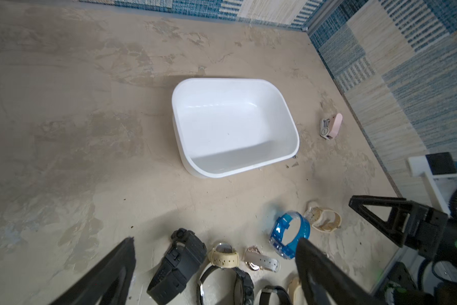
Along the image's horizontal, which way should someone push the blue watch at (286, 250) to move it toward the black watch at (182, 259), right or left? left
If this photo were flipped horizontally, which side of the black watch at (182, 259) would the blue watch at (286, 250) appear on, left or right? left
